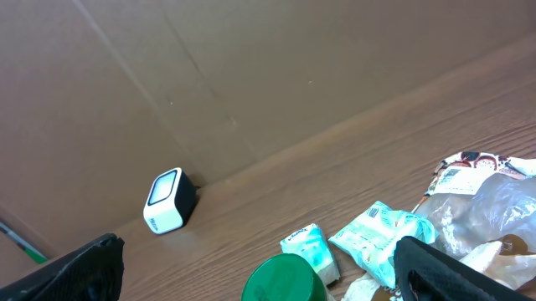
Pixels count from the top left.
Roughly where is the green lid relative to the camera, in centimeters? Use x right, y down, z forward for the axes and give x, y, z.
(1.4, 10.5, 21.7)
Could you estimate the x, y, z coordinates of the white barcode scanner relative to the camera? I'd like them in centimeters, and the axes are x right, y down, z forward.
(-19.3, 10.5, 56.1)
